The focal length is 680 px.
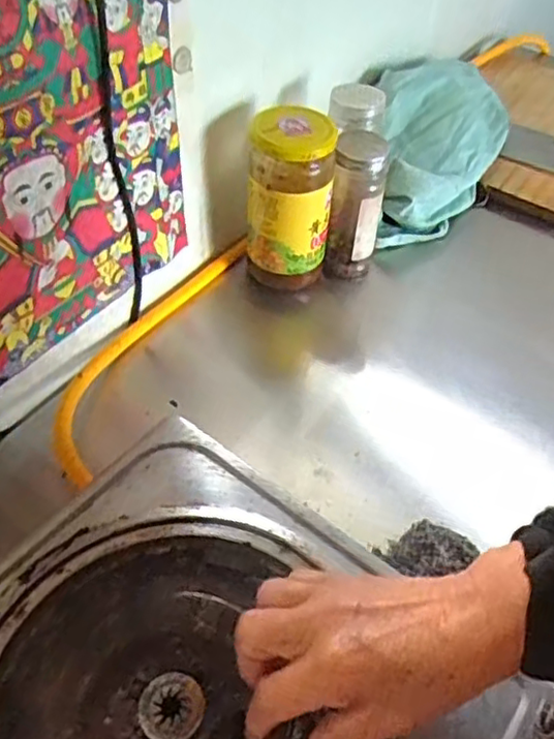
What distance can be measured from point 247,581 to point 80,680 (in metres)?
0.109

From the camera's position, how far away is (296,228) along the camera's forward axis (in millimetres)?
678

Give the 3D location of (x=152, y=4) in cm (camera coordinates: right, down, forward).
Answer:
(-9.6, -28.1, 52.9)

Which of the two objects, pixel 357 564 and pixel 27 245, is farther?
pixel 27 245

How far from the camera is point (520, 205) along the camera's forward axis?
87.5 centimetres

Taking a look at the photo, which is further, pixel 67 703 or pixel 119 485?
pixel 119 485

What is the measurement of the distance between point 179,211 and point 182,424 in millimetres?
271

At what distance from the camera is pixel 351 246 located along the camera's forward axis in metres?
0.740

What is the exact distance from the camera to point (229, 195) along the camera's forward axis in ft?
2.378

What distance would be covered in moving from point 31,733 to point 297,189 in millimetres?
494

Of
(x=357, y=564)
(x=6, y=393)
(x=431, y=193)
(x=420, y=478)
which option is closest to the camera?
(x=357, y=564)

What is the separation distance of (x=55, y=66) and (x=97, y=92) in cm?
4.6

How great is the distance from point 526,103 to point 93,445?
2.805 feet

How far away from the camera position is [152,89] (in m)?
0.569

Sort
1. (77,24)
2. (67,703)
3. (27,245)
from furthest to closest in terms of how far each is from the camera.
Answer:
1. (27,245)
2. (77,24)
3. (67,703)

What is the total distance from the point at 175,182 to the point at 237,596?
402mm

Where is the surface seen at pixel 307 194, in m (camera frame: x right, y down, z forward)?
(0.030, -0.168, 0.653)

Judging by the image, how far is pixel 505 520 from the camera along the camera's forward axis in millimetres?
1612

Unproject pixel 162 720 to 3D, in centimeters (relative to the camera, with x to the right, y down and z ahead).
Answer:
(-6.0, 18.5, 35.7)

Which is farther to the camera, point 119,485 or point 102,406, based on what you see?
point 102,406

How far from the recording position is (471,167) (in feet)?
2.768

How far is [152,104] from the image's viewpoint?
576mm

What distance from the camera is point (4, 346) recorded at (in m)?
0.560
